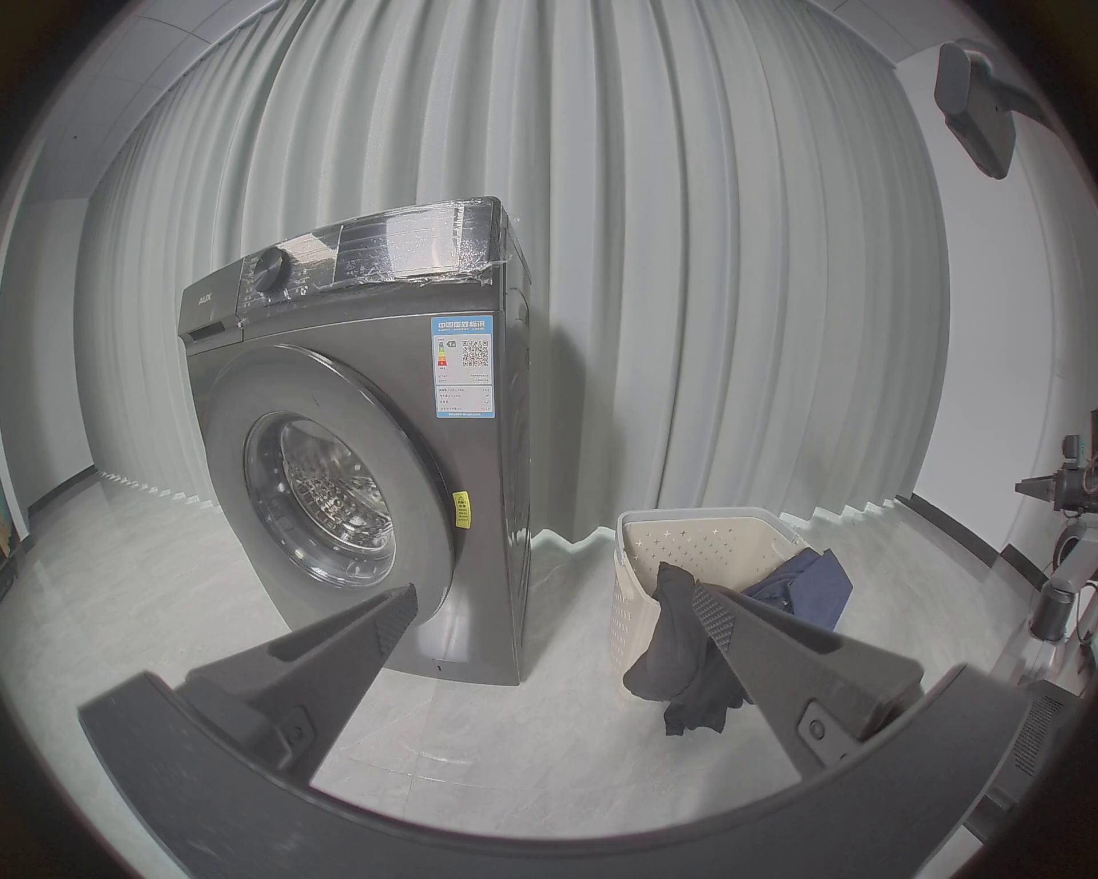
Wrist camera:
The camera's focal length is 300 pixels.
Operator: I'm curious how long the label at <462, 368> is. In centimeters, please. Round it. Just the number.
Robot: 11
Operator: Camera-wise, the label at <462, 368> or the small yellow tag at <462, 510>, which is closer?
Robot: label
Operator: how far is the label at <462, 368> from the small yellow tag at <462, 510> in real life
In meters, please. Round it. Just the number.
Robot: 0.18
